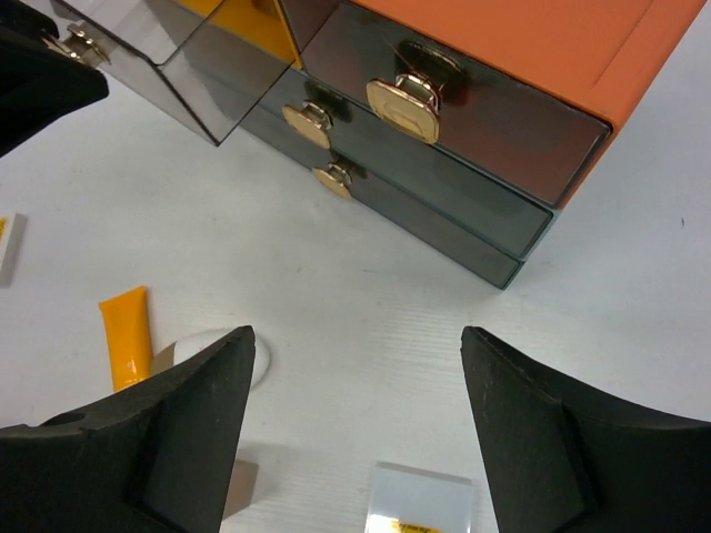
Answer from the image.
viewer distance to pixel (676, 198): 37.0 cm
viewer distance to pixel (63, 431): 6.2 cm
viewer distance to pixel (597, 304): 35.2 cm
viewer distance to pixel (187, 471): 9.2 cm
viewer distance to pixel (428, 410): 34.5 cm
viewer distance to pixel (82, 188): 45.1 cm
